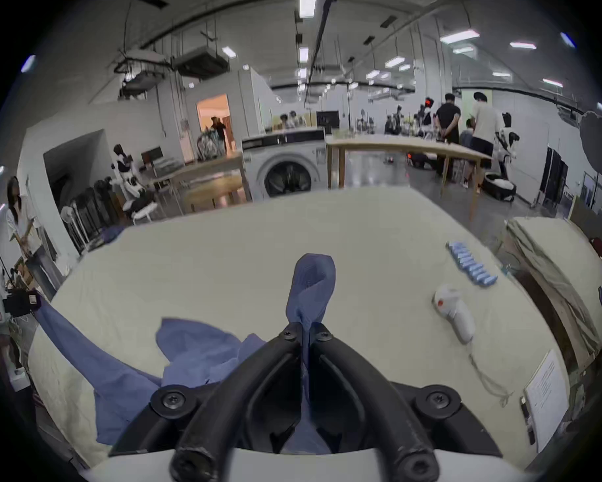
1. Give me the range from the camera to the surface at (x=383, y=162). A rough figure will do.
I'd estimate 373 cm.
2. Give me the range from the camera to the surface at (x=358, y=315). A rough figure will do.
I'd estimate 33 cm.
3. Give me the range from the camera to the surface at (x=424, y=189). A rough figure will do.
I'd estimate 231 cm.
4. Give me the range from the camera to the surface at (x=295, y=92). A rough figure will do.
I'd estimate 588 cm.
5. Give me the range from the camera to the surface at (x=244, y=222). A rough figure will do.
I'd estimate 70 cm.
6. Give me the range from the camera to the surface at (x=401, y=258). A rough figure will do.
I'd estimate 44 cm.
